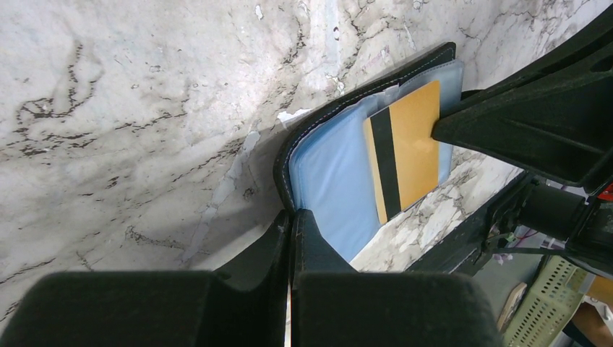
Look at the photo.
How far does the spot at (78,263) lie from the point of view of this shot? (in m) 0.108
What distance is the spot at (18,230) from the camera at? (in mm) 94
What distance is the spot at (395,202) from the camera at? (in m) 0.206
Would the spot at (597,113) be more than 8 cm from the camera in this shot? yes
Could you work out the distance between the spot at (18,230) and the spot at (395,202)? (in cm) 18.3
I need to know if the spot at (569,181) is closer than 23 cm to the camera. yes
